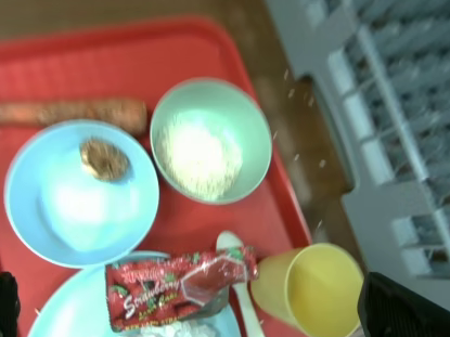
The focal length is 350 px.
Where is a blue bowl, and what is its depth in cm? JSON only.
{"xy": [80, 218], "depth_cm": 31.9}
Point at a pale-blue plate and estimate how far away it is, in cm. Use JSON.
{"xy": [72, 333], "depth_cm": 29.8}
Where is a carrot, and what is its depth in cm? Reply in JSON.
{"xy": [121, 112], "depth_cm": 32.0}
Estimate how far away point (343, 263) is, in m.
0.30
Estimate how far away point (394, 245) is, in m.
0.36
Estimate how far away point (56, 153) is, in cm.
30.8
